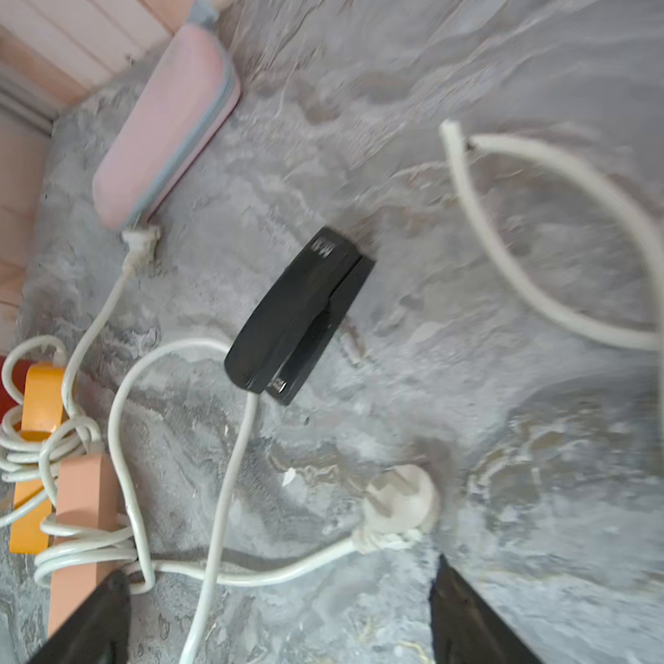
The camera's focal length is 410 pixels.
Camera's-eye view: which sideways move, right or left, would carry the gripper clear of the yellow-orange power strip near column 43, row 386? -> Right
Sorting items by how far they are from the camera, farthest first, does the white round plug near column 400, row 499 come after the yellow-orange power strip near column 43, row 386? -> Yes
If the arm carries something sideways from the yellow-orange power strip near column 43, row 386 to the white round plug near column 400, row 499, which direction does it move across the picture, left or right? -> Right
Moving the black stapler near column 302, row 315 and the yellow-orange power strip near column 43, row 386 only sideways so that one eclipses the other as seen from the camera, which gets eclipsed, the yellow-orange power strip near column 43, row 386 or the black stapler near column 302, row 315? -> The yellow-orange power strip
